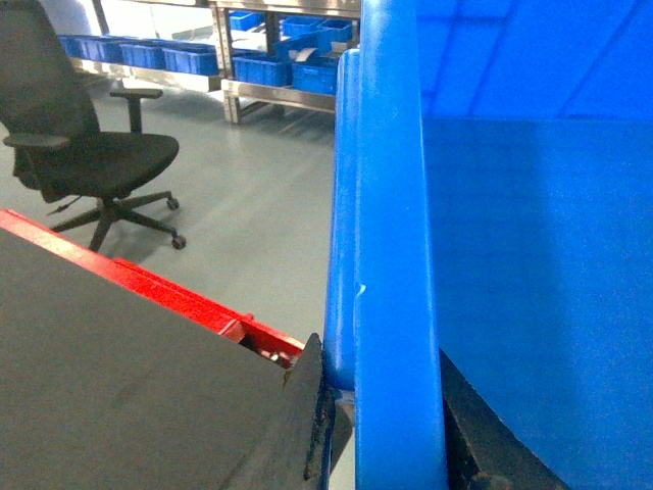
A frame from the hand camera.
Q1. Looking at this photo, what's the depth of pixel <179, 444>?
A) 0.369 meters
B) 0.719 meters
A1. A

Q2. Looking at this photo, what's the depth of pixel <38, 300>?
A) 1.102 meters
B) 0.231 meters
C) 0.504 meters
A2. C

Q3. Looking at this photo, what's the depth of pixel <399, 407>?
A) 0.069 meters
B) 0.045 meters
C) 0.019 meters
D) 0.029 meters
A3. A

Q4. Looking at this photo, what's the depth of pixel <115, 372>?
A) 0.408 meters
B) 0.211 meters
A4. A

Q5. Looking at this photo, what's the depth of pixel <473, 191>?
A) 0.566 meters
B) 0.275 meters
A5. B

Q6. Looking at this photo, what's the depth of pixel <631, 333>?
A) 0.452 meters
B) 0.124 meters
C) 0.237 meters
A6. C

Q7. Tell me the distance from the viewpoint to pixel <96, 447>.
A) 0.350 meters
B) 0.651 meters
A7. A

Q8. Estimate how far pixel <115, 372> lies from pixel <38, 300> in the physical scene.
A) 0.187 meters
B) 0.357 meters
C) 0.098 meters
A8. A

